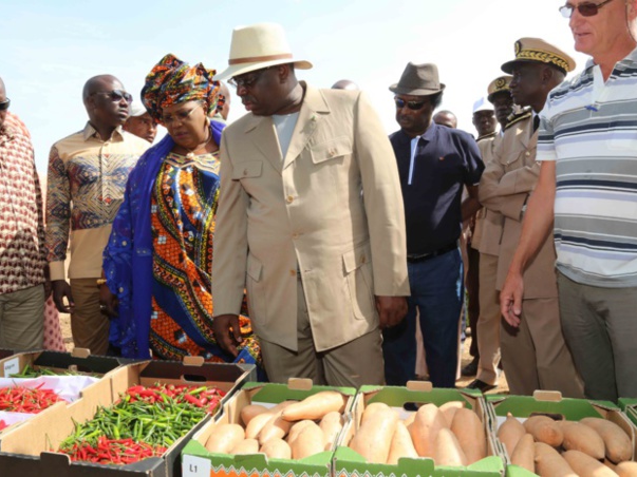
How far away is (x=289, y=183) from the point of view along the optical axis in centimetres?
246

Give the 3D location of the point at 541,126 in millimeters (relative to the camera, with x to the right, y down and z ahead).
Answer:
(914, -461, 2346)

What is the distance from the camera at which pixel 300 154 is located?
8.16ft

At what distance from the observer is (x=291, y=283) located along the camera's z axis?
2.50 m

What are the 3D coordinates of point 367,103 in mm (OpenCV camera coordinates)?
(218, -603, 2567)

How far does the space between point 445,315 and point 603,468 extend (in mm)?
2321

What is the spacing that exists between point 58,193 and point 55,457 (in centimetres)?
272

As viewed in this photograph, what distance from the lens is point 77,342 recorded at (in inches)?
160

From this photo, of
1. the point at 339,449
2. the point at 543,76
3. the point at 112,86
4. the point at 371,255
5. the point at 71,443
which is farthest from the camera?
the point at 112,86

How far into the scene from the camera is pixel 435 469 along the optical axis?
1309 mm

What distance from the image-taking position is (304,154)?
249 cm

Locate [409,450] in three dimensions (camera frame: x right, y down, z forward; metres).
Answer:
(0.24, 0.55, 1.50)

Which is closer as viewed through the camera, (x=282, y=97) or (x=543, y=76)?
(x=282, y=97)

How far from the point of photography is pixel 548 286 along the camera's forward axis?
320cm

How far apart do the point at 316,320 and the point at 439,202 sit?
1.55 meters

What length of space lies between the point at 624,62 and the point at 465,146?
1754mm

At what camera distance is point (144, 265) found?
299 centimetres

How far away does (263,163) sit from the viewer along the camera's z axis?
255 centimetres

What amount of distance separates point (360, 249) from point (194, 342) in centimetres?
107

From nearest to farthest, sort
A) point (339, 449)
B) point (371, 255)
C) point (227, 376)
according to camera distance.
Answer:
1. point (339, 449)
2. point (227, 376)
3. point (371, 255)

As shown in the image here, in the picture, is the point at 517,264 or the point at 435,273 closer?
the point at 517,264

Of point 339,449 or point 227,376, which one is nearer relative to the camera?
point 339,449

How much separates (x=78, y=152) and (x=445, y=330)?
8.86 feet
